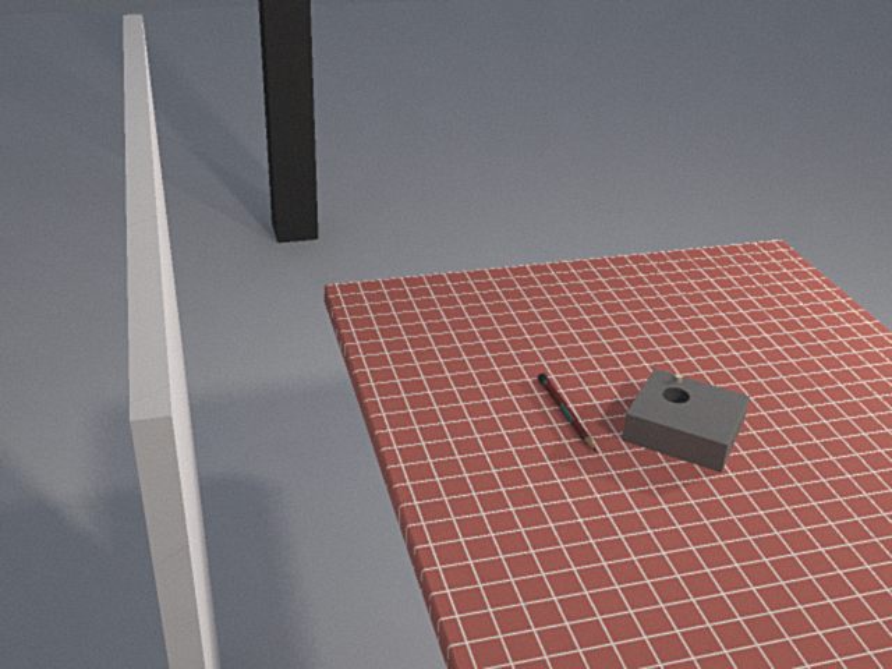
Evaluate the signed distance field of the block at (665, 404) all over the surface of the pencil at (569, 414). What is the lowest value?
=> 3.3 cm
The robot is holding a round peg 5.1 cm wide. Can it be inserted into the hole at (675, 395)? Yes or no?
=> no
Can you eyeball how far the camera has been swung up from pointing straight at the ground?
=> 58 deg
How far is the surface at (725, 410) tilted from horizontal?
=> 0 deg
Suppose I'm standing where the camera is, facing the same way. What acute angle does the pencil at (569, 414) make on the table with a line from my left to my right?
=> 71 deg
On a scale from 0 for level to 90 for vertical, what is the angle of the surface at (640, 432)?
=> 90 deg
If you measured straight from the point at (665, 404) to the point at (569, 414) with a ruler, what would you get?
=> 10.1 cm
